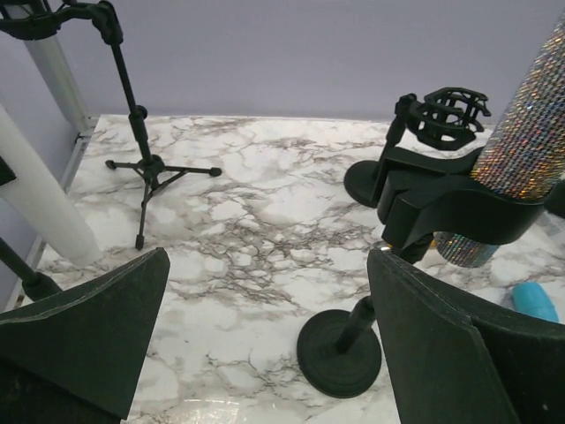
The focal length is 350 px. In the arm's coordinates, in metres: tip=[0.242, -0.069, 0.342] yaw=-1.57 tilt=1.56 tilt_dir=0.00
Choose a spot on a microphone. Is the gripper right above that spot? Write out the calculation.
Microphone: pixel (33, 193)
Spot straight below the gripper: (254, 410)
Error right in the image ≈ -0.157 m
Error up in the image ≈ 0.076 m
Image right, in the arm's axes = (cos(yaw), sin(yaw)) = (cos(-1.57), sin(-1.57)) = (0.001, -1.000)
Image up, in the arm's axes = (-sin(yaw), cos(yaw)) = (1.000, 0.001)
Move = error right × image right + error up × image up = -0.157 × (0.001, -1.000) + 0.076 × (1.000, 0.001) = (0.076, 0.157) m
Goal = tip + move = (0.242, -0.069) + (0.076, 0.157) = (0.318, 0.088) m
Length of the move = √(0.076² + 0.157²) = 0.174 m
Lined up (within 0.02 m)? 0.174 ≥ 0.02, so no
